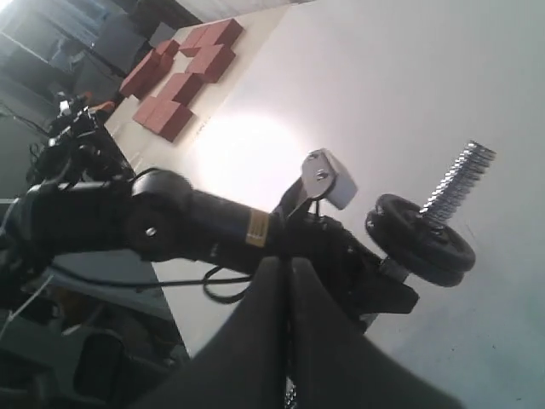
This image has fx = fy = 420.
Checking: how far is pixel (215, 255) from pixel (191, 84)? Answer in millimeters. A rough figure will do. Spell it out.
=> One thousand two hundred nineteen millimetres.
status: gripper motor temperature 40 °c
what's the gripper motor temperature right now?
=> the gripper motor is at 40 °c.
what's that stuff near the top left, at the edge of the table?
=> it's a bunch of reddish, brick-like blocks.
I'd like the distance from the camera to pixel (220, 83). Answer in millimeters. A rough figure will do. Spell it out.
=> One thousand three hundred twenty-nine millimetres.
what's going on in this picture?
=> a black robot arm is reaching over a white table toward black discs with a ridged metal rod sticking out, with some reddish blocks near the far edge.
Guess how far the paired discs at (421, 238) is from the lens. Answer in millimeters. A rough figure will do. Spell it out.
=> Two hundred eighty-five millimetres.
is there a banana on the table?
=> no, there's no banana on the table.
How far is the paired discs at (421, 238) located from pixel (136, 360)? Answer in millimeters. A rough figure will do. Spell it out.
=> Four hundred seventy millimetres.
